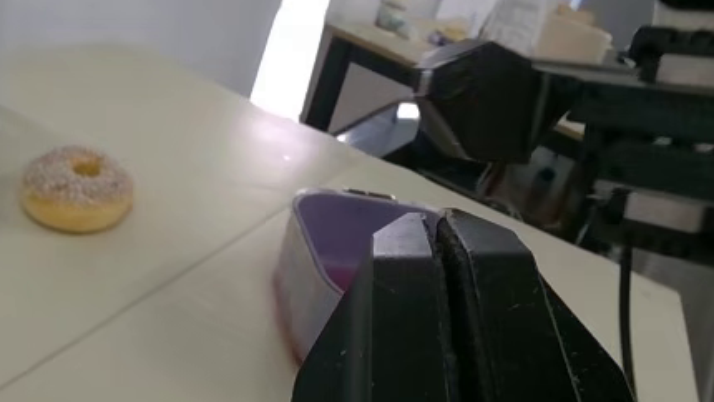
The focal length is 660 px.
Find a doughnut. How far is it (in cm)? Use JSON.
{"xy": [77, 190], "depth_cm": 45.4}
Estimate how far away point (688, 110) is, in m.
0.16
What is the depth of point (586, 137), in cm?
17.0
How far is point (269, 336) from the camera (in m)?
0.42
